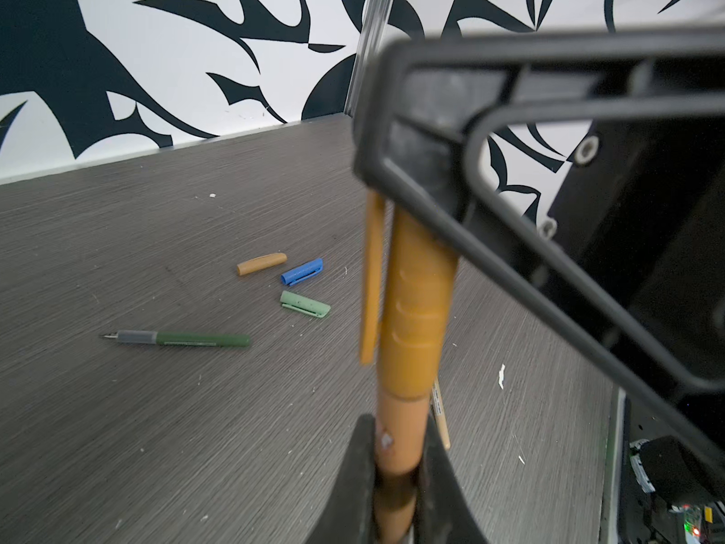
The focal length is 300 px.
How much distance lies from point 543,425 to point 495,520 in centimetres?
13.1

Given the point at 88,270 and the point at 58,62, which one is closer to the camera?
the point at 88,270

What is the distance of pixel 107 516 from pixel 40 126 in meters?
0.412

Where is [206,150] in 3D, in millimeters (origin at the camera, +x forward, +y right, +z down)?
(503, -245, -182)

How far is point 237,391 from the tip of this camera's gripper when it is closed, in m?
0.251

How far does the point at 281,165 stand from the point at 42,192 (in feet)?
0.938

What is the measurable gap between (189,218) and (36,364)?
0.195 meters

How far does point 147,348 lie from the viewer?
308 mm

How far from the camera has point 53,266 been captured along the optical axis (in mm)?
333

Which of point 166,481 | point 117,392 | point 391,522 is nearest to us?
point 391,522

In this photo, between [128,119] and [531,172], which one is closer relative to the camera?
[128,119]

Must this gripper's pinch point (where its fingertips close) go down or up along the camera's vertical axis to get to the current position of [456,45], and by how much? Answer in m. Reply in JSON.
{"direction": "up", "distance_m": 0.072}

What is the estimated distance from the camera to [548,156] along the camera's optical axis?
0.535 meters

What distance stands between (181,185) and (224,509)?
0.370 metres

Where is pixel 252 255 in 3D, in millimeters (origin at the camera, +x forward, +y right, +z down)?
(403, -138, -21)

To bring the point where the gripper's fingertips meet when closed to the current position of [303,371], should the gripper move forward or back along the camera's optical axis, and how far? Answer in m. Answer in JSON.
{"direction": "forward", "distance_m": 0.235}

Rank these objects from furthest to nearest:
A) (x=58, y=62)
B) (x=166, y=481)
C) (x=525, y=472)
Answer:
1. (x=58, y=62)
2. (x=525, y=472)
3. (x=166, y=481)

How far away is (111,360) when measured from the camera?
295 mm

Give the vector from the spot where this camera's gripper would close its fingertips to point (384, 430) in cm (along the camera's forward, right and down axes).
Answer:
(-2.7, -0.3, -1.4)

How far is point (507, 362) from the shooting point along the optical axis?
0.406m

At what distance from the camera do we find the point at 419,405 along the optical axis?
65mm

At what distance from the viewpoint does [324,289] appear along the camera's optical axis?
0.400 metres

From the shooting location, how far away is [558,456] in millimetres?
345

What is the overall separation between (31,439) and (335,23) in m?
0.691

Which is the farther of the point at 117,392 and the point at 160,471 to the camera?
the point at 117,392

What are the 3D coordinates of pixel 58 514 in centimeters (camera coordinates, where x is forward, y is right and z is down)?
(23.4, -20.3, 15.2)

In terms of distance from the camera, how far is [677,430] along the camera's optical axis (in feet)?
0.150
